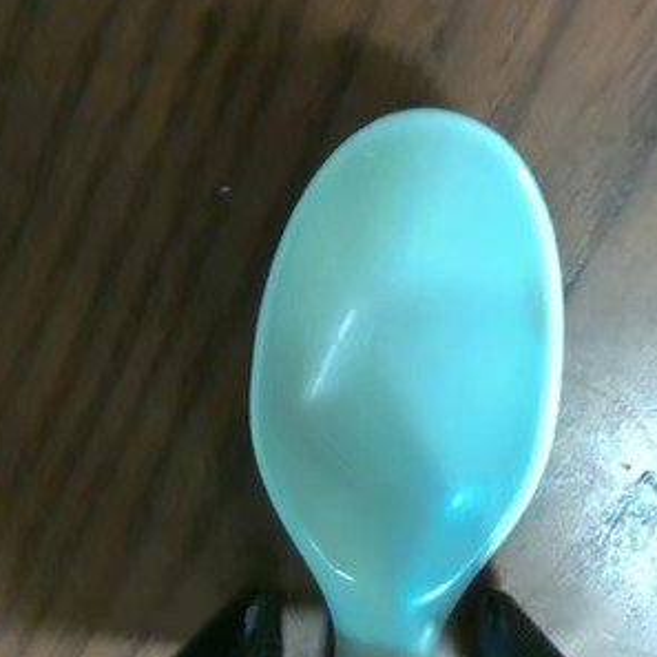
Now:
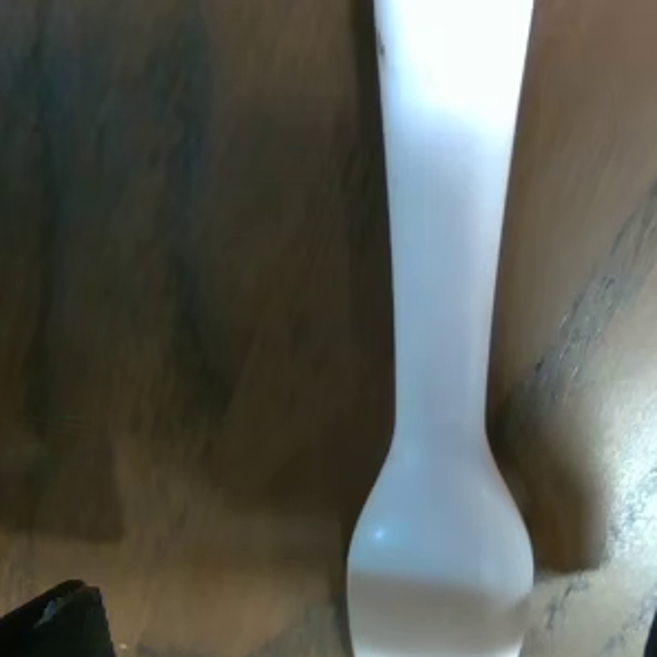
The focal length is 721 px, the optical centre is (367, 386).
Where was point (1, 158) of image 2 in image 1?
out of view
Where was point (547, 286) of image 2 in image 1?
out of view
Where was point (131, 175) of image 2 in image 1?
out of view
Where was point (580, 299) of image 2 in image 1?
out of view
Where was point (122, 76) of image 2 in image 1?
out of view
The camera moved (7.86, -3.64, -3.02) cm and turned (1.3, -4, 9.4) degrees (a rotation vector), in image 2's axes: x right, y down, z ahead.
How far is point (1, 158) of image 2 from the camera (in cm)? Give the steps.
Match in image 1: out of view, so can't triangulate
Depth ≈ 9.2 cm
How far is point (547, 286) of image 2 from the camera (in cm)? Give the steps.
Match in image 1: out of view, so can't triangulate
Depth ≈ 9.5 cm
